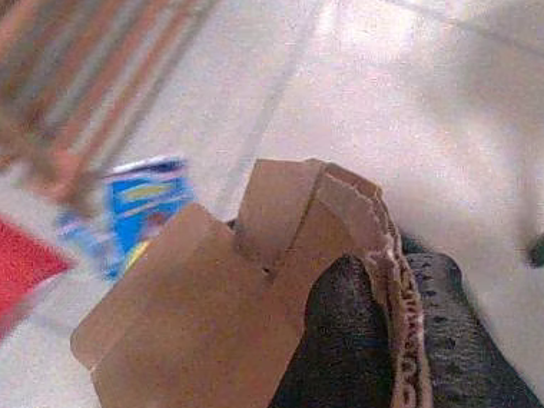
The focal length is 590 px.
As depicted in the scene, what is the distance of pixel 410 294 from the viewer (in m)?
0.072

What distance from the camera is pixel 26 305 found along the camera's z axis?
2.107 ft

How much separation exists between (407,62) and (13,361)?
1.898 feet

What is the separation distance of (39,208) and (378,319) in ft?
2.212

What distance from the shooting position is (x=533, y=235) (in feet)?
2.186

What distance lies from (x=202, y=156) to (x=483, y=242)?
34.7 cm

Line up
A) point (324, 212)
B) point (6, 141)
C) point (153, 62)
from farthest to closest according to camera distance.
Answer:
point (153, 62), point (6, 141), point (324, 212)

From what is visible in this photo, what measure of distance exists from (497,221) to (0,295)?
565 mm

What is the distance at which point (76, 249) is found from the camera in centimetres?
67.0

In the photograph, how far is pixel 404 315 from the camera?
6.9cm

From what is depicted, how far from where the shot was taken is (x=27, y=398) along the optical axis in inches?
24.17

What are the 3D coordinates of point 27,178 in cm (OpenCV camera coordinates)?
(-23.5, -2.4, 59.4)

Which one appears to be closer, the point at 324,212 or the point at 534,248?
the point at 324,212

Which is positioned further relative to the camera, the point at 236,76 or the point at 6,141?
the point at 236,76

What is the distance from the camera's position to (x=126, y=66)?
0.747 m

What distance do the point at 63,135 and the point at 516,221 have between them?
0.526 metres

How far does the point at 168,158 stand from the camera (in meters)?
0.705

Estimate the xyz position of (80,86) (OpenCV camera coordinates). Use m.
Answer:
(-0.223, -0.137, 0.723)

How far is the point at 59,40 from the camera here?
726mm

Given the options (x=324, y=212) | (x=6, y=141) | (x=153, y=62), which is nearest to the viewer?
(x=324, y=212)

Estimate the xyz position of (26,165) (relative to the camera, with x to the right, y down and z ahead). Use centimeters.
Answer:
(-23.5, -3.6, 59.1)

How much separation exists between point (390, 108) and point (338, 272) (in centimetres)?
67.1
